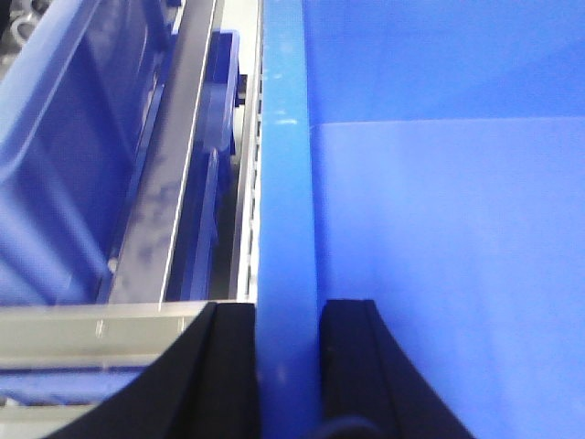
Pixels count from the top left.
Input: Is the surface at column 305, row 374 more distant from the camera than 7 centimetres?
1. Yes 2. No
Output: 1.
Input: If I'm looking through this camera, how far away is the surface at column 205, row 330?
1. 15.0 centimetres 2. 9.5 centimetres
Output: 2.
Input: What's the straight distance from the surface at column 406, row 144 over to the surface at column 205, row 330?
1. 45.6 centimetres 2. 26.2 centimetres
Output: 2.
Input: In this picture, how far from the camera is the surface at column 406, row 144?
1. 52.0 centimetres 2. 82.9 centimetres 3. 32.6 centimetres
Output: 3.
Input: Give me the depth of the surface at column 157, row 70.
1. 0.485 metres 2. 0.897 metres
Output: 1.
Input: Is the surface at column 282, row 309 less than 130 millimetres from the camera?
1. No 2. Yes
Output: 2.
